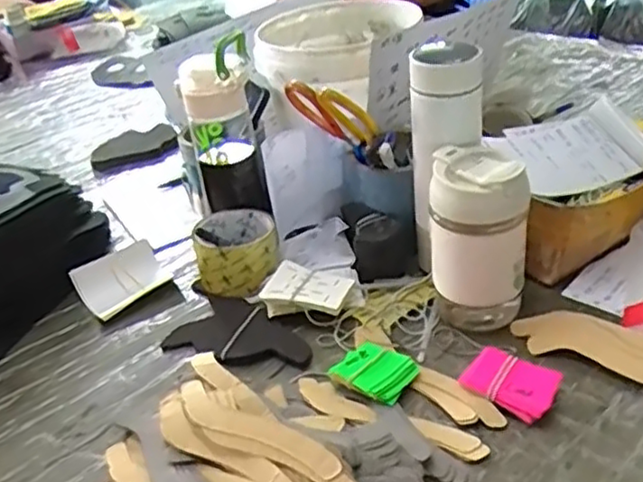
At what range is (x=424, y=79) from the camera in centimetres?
58.3

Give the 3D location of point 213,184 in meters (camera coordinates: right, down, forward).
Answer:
(-0.119, -0.062, 0.737)

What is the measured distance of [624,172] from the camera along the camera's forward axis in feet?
2.285

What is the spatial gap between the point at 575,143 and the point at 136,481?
0.547 meters

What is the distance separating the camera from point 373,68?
70.7 cm

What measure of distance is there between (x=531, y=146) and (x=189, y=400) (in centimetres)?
43.8

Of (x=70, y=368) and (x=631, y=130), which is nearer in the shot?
(x=70, y=368)

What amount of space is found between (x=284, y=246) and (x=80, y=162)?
1.620ft

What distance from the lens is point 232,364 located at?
23.89 inches

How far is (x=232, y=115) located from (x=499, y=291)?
335 millimetres

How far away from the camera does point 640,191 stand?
2.071 feet

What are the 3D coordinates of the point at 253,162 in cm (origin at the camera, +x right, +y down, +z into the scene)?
(-7.4, -8.5, 73.0)

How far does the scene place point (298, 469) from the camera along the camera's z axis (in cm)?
47.0

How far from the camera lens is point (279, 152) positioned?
698 mm

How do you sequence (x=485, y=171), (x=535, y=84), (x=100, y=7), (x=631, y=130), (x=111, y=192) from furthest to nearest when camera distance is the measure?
(x=100, y=7) → (x=535, y=84) → (x=111, y=192) → (x=631, y=130) → (x=485, y=171)

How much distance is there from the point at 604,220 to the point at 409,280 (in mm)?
193

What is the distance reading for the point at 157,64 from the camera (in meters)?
0.876

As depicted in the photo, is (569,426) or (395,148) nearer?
(569,426)

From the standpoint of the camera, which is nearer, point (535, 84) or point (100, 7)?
point (535, 84)

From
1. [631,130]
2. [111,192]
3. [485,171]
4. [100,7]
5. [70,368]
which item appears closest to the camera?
[485,171]

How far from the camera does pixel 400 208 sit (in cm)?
69.1

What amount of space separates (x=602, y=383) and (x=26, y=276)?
561mm

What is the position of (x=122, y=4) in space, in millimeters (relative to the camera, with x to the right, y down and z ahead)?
(-452, -538, 1518)
